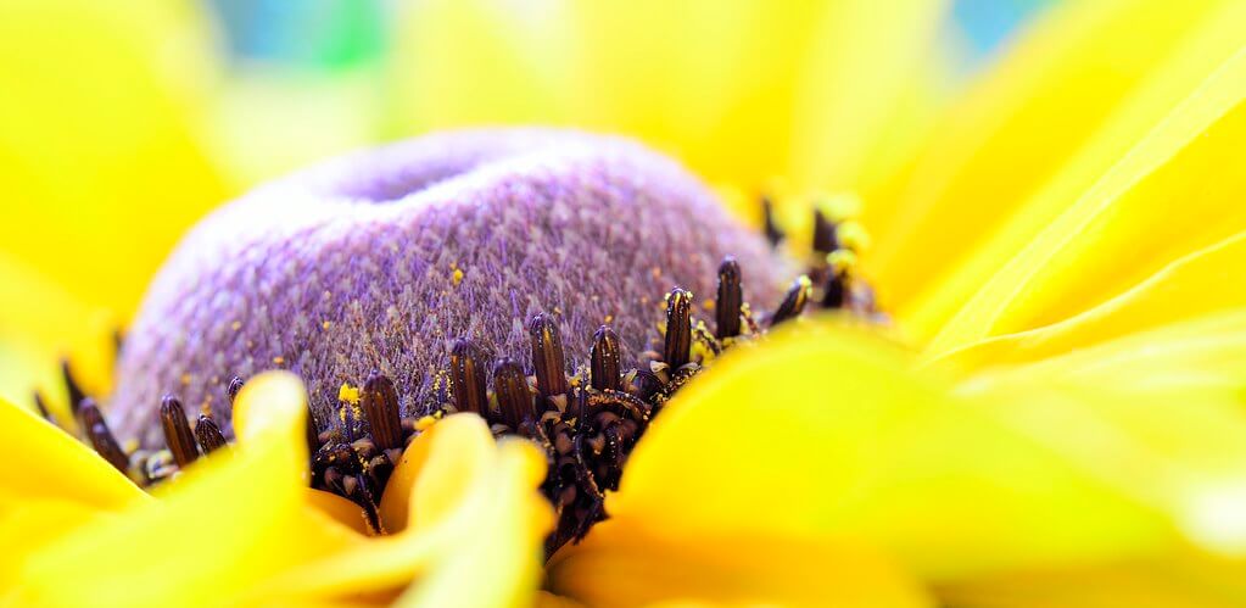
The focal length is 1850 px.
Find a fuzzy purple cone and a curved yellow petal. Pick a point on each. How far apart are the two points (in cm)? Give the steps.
Fuzzy purple cone: pixel (425, 266), depth ≈ 4.4 cm
Curved yellow petal: pixel (871, 464), depth ≈ 3.2 cm
Gap across the image ≈ 1.0 cm
Depth gap = 4.4 − 3.2 = 1.2 cm
Total distance = √(gap across the image² + depth gap²) = √(1.0² + 1.2²) = 1.6 cm
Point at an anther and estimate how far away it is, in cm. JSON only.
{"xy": [547, 355], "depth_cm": 4.3}
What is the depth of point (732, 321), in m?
0.046
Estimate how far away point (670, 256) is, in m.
0.046
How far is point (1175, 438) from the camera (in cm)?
3.1
